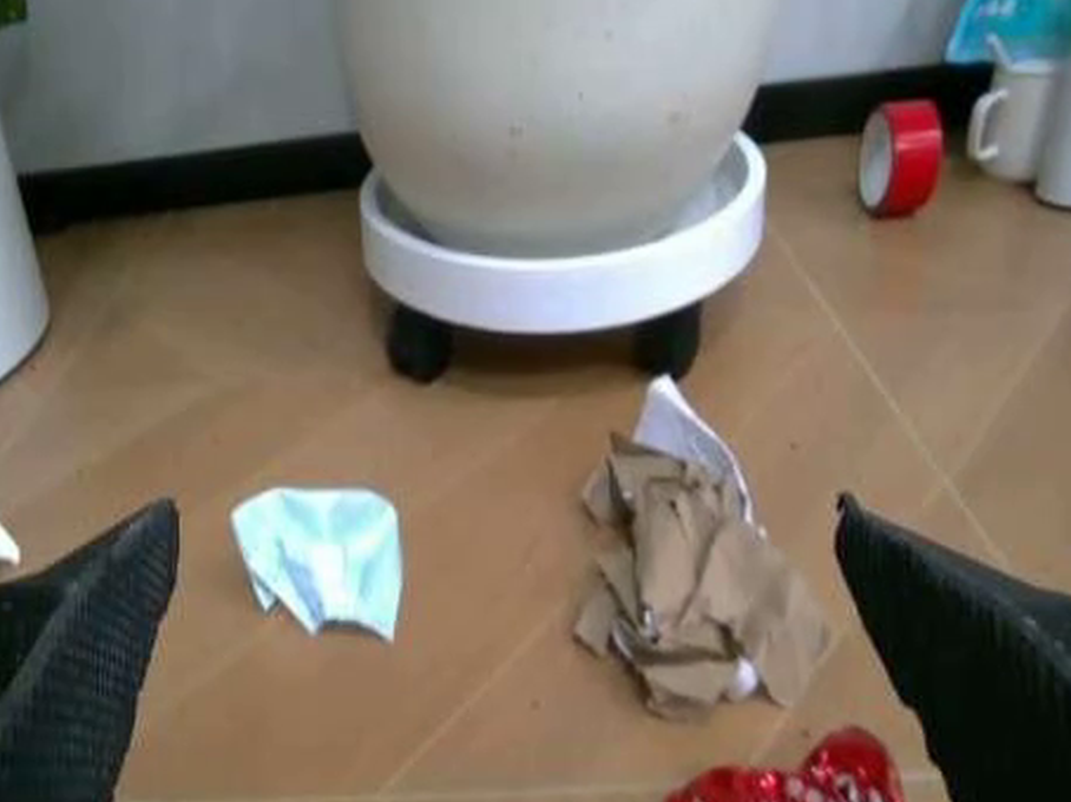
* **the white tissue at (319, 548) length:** 0.109 meters.
